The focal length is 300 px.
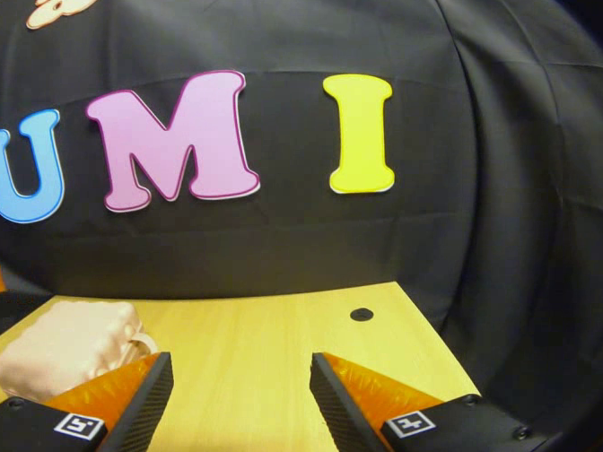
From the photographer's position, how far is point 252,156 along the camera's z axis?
0.59 m

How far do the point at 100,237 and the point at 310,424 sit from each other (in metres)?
0.67

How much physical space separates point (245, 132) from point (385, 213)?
0.40m

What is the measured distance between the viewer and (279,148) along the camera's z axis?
602 millimetres

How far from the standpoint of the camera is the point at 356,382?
0.357 feet

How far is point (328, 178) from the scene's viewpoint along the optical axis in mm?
647

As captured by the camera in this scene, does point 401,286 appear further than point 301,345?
Yes

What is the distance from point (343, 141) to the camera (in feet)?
2.05

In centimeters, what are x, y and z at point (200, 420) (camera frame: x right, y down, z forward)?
(-14.0, 35.8, 34.5)

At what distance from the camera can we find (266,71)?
1.774 ft

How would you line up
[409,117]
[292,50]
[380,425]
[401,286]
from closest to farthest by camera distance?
[380,425], [292,50], [409,117], [401,286]

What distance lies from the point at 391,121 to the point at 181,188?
0.53 metres

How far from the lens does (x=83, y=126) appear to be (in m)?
0.49

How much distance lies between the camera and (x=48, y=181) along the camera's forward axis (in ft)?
1.65

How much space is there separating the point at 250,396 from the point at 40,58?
3.339 feet

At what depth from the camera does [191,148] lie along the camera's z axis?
55.9 cm

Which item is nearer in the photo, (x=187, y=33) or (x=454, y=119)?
(x=187, y=33)

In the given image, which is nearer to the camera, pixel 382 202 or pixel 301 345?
pixel 301 345

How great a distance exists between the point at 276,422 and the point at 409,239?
23.59 inches

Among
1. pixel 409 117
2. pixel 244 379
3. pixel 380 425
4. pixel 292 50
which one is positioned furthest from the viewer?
pixel 409 117

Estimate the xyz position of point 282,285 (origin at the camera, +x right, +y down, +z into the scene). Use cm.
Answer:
(-4.8, 18.1, 75.7)

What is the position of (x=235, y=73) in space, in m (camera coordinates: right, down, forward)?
(-0.120, -0.373, 0.525)

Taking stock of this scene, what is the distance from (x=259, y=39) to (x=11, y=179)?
2.522ft
